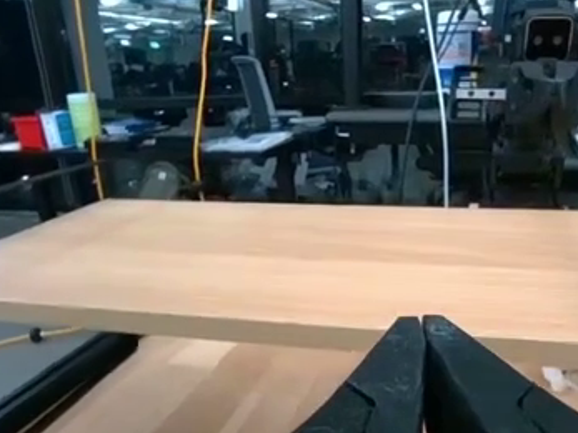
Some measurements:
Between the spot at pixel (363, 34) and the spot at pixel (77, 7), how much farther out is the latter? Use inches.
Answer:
99.4 inches
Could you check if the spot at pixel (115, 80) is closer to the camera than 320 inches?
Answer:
Yep
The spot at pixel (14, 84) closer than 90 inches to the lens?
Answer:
Nope
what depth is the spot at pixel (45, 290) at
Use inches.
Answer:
11.3 inches
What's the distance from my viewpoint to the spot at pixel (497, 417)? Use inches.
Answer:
2.4 inches
